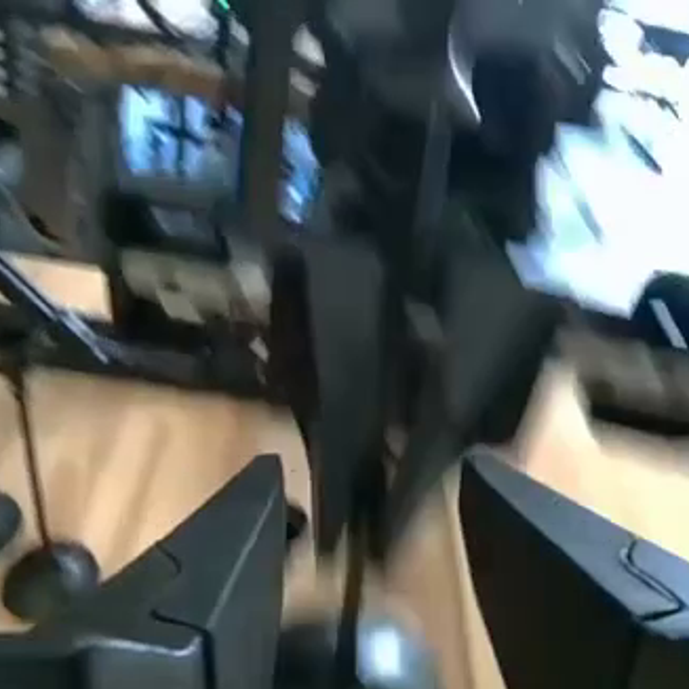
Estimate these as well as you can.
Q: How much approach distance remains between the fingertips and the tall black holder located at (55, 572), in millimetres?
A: Approx. 307 millimetres
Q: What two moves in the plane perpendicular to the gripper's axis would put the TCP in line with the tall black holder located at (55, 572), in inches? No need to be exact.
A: Left 8 inches, down 10 inches
